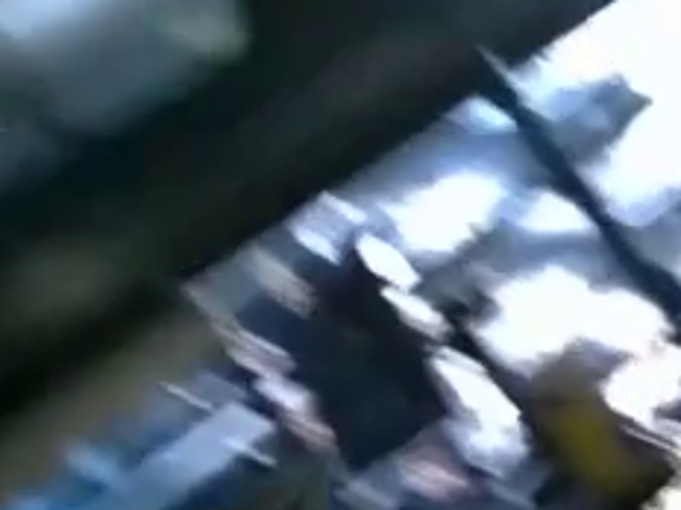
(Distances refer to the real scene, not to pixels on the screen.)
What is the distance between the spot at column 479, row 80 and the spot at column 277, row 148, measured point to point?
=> 0.69 m
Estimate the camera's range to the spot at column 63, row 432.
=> 3.05 m
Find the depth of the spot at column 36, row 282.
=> 3.09 m
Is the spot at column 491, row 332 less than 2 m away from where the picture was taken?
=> no
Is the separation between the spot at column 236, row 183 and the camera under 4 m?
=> yes
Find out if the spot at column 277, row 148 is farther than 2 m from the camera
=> yes
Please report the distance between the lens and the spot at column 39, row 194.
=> 3.12 m
